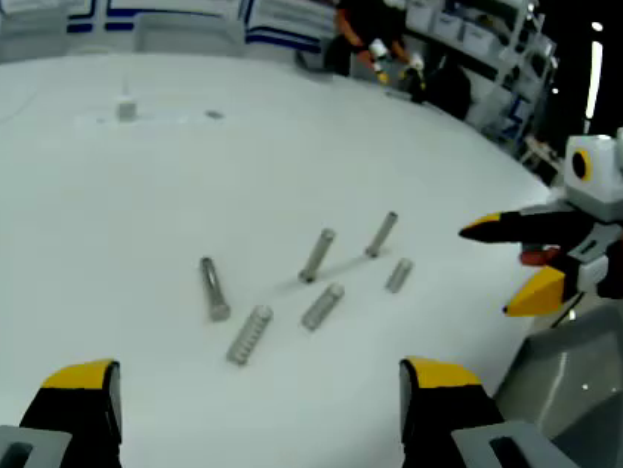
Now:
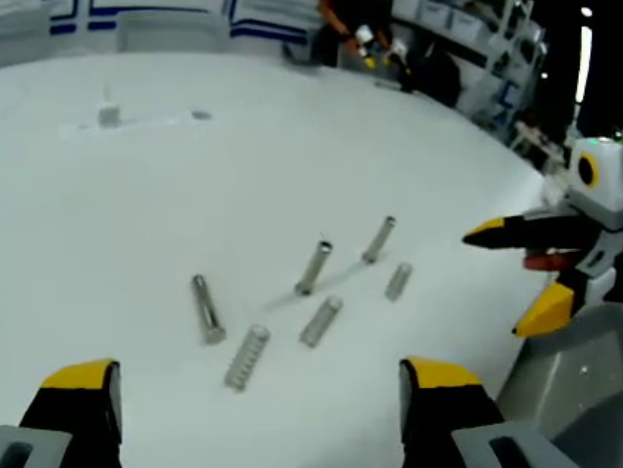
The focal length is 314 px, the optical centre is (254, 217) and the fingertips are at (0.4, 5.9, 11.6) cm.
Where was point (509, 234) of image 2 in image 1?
[505, 229]
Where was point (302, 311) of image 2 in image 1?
[305, 296]
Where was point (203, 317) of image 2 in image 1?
[209, 296]
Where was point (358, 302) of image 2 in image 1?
[360, 292]
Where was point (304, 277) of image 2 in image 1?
[307, 265]
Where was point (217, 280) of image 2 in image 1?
[224, 263]
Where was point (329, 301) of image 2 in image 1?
[331, 288]
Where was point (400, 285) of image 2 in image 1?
[401, 278]
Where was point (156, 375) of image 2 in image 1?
[160, 353]
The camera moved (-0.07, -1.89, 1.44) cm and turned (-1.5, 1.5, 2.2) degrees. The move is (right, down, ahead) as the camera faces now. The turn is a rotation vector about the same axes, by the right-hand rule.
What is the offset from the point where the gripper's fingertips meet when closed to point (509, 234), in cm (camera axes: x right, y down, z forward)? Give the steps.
In image 1: (505, 229)
Lens distortion: too large to triangulate
Estimated depth ≈ 22.5 cm
Right of the camera ≈ 24.1 cm
Down from the camera ≈ 1.7 cm
From the fingertips = (right, down, depth) - fingertips = (24.1, 1.7, 22.5) - (0.4, 5.9, 11.6) = (23.7, -4.2, 10.9) cm
Between the fingers? no
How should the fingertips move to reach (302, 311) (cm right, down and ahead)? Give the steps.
In image 1: (305, 296)
Lens distortion: small
Without the rotation = (305, 296) rotated by (1.5, -1.5, -2.2) degrees = (299, 285)
Shift in y = 285 - 311 = -26 px
Pixels from centre = 285 - 217 = 68 px
Depth = (focal length × move down - pixels from centre × move ahead) / shift = (314 × (-1.89) - 68 × 1.44) / (-26) = (-593.46 - 97.92) / (-26) = -691.38 / (-26) = 26.6 cm
Right of the camera ≈ 4.2 cm
Down from the camera ≈ 8.3 cm
From the fingertips = (right, down, depth) - fingertips = (4.2, 8.3, 26.6) - (0.4, 5.9, 11.6) = (3.8, 2.4, 15.0) cm
Between the fingers? no
